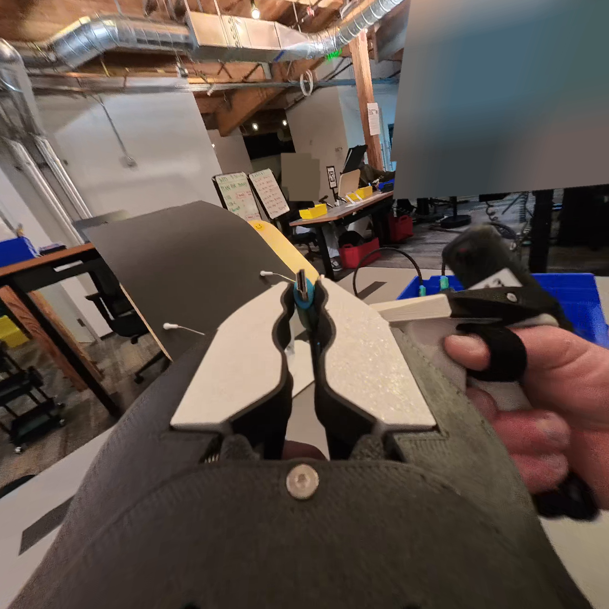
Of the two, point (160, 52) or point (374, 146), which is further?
point (374, 146)

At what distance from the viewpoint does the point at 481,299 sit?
0.148 meters

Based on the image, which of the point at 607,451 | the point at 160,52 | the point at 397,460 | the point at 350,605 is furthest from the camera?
the point at 160,52

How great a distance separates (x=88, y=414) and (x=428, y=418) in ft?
8.459

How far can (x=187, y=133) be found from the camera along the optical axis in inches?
164.84

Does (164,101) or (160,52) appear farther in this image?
(164,101)

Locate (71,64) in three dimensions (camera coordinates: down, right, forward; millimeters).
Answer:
(-2306, -2236, 2452)

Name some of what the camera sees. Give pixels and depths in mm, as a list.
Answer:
- HDMI plug (301, 281): 125 mm
- dark board (184, 263): 501 mm
- blue bin (576, 296): 446 mm

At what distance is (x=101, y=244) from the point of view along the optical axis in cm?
50.2

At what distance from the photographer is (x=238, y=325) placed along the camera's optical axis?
0.311 feet

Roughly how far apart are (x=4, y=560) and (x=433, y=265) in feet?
9.500

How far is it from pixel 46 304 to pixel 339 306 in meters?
2.871

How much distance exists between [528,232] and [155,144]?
5033 mm

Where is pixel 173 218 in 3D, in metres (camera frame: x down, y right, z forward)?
(-0.203, -0.309, 0.604)

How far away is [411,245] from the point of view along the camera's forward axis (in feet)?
10.964

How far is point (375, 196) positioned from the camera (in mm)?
2960

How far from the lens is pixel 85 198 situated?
3.499 m

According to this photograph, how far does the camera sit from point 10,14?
97.25 inches
